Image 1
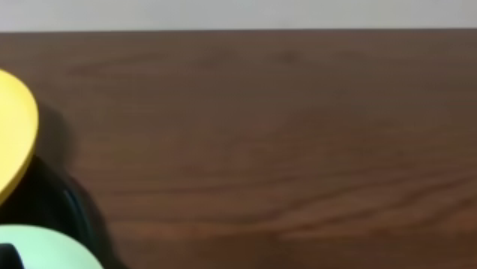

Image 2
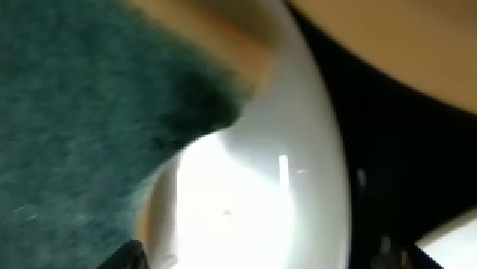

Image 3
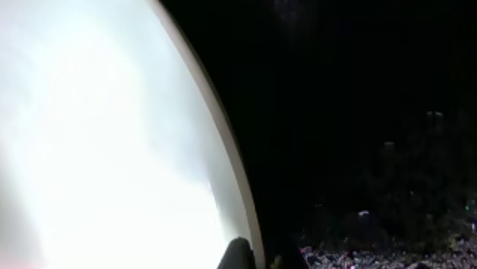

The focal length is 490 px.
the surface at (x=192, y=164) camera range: 0.11 metres
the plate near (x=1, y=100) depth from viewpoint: 0.12 metres
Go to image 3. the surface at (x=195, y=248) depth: 0.11 metres
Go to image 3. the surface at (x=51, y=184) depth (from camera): 0.12 metres
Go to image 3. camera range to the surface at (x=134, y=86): 0.11 metres
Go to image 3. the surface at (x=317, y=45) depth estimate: 0.09 metres
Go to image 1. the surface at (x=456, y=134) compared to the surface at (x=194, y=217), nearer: The surface at (x=194, y=217)
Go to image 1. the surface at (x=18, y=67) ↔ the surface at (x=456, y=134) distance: 0.45 metres
